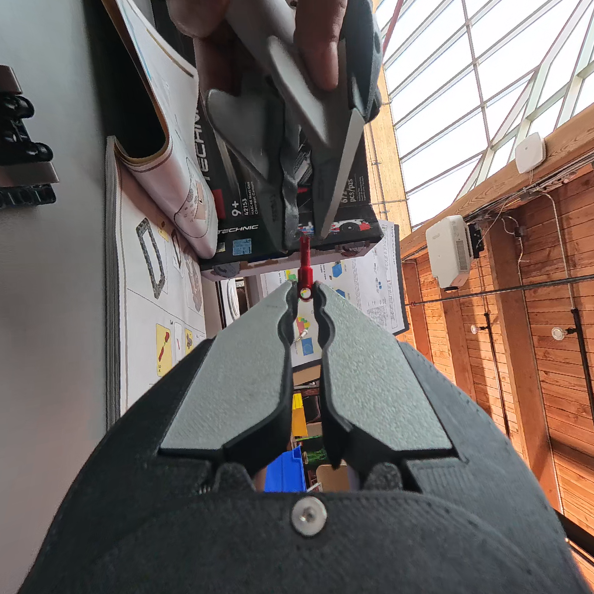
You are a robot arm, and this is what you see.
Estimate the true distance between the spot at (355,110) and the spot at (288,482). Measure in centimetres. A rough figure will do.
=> Roughly 35 centimetres
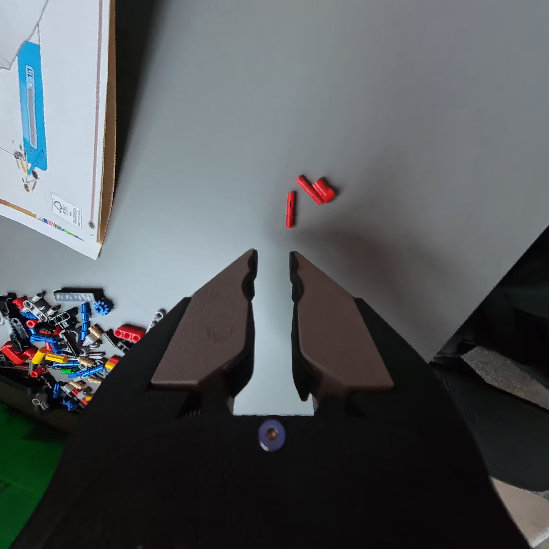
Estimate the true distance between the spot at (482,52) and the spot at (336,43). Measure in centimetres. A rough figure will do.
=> Roughly 8 centimetres
